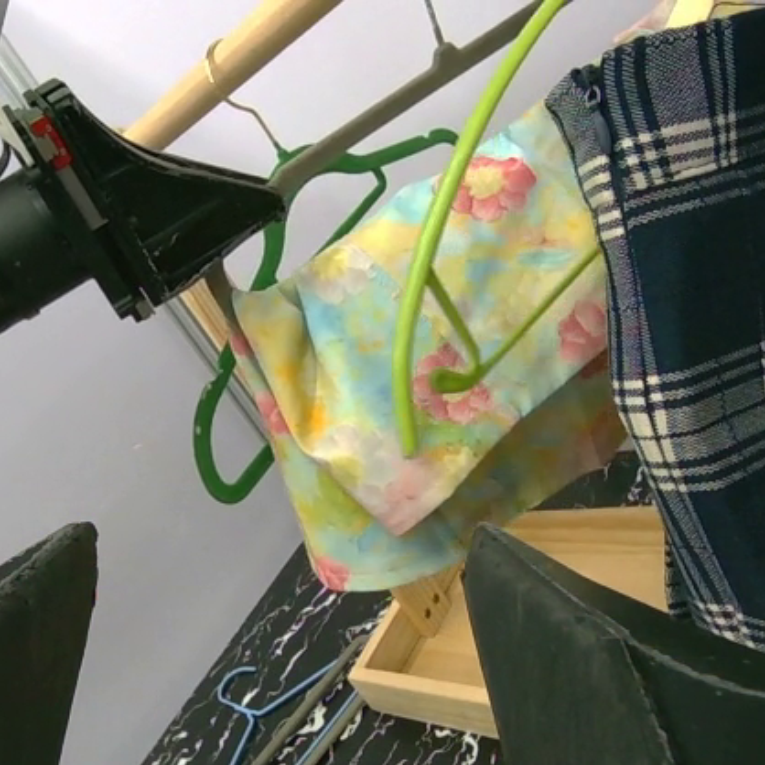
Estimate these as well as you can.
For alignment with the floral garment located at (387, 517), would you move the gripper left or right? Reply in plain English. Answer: Right.
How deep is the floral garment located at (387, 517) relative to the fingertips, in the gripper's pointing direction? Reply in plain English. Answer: About 112mm, forward only.
